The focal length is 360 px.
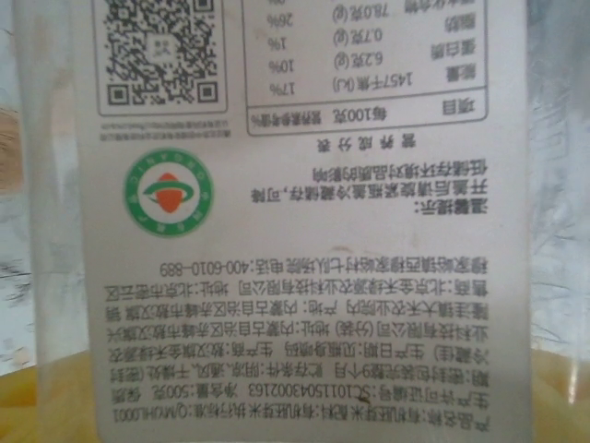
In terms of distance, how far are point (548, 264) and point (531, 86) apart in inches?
2.73

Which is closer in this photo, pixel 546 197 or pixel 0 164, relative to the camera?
pixel 546 197

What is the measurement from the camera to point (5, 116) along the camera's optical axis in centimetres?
16.6

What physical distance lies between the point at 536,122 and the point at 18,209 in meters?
0.225

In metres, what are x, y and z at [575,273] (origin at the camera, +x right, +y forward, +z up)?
(0.105, 0.134, -0.019)

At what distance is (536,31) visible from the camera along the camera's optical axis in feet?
0.457

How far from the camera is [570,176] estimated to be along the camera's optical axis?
0.446 feet

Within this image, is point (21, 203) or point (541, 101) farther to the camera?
point (21, 203)

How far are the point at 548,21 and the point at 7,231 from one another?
0.811 feet

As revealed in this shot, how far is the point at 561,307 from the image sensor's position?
135 millimetres

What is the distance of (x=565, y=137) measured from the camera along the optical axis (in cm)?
13.7

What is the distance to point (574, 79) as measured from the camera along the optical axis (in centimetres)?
13.7

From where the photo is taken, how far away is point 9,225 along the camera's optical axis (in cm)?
16.4

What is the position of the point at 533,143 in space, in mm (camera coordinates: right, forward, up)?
(91, 138, 30)

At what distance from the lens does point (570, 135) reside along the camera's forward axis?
137 mm

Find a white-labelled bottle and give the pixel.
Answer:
(295,221)

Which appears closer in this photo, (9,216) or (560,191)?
(560,191)
